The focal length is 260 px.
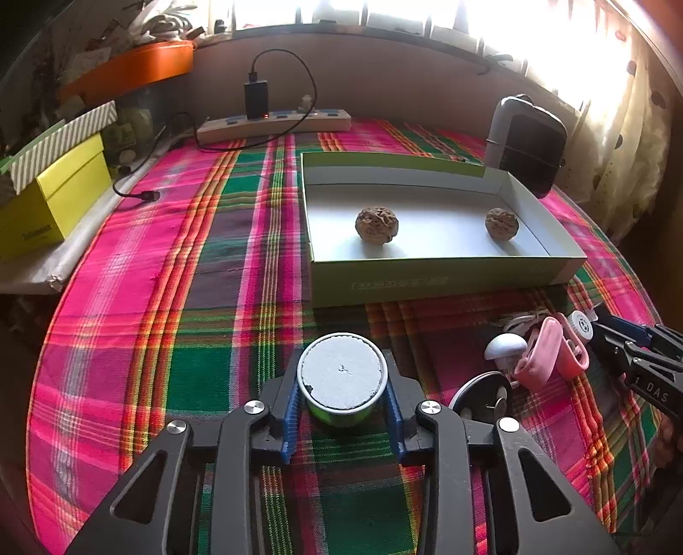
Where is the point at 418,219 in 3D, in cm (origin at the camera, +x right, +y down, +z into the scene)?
(6.6, -6.0, 21.3)

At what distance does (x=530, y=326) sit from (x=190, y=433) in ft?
0.621

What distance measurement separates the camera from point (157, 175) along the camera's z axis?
26.5cm

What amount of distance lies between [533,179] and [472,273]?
25.8 centimetres

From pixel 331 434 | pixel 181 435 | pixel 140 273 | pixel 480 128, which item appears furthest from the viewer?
pixel 480 128

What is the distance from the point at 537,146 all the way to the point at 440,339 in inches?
11.91

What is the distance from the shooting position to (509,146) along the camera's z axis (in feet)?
0.804

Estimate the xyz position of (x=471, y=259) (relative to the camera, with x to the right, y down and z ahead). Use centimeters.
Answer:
(7.3, -1.7, 13.4)

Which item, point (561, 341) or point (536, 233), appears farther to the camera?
point (536, 233)

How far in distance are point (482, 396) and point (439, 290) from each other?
7.4cm

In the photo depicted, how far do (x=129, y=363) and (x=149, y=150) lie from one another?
43.1cm

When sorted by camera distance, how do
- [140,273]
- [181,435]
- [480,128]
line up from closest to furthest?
[181,435]
[140,273]
[480,128]

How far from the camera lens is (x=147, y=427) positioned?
0.094m

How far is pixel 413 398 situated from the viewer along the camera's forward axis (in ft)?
0.278

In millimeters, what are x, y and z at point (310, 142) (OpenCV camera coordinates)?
(-44, -210, 331)

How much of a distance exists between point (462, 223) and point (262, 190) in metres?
0.191

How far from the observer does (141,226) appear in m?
0.193

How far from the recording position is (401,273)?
136mm

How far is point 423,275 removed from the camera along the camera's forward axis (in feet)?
0.455

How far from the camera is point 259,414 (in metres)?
0.075

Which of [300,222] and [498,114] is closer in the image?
[300,222]

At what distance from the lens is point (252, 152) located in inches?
11.94

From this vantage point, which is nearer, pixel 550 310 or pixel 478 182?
pixel 550 310
